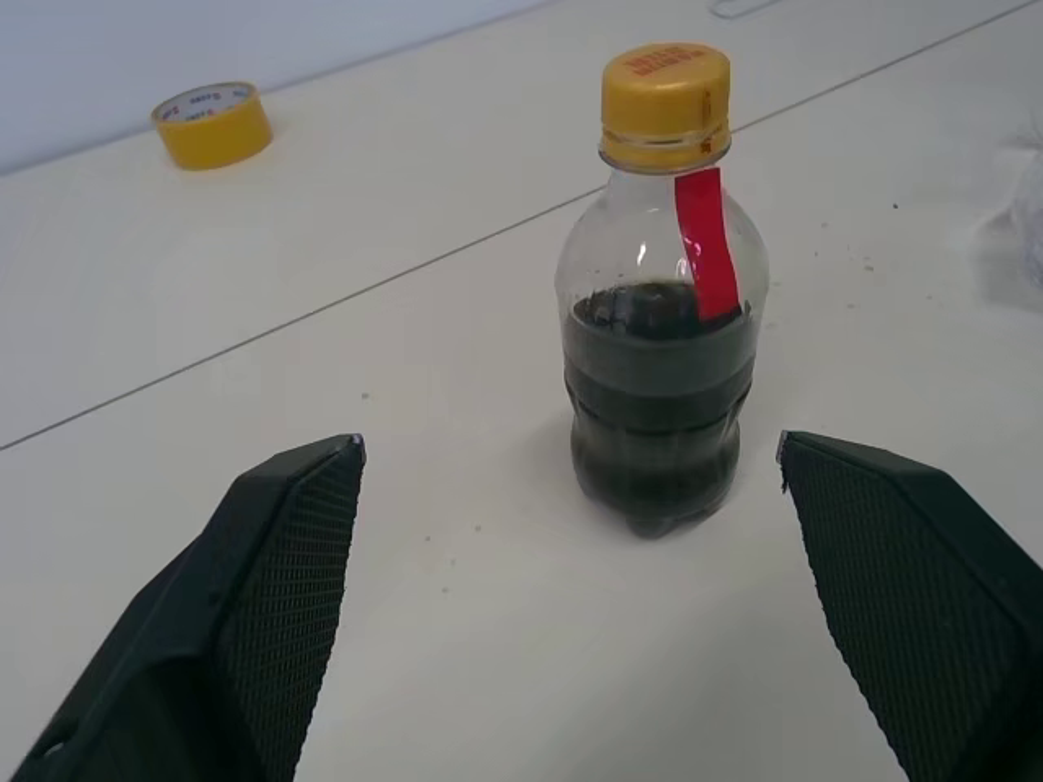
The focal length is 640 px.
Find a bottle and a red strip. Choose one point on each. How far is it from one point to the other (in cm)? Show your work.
Bottle: at (660, 284), depth ≈ 15.9 cm
Red strip: at (696, 191), depth ≈ 14.7 cm
Gap across the image ≈ 2.0 cm
Depth gap = 15.9 − 14.7 = 1.2 cm
Distance = √(gap across the image² + depth gap²) = √(2.0² + 1.2²) = 2.3 cm
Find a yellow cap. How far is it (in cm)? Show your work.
Pixel: (664, 90)
Edges: (602, 107), (727, 107)
Apparent size = 727 − 602 = 125 px
Physical size ≈ 2.7 cm
Depth = focal length × physical size / apparent size = 640 × 2.7 / 125 = 13.8 cm
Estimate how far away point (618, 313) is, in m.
0.165
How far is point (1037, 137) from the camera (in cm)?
37.1
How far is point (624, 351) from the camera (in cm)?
16.8
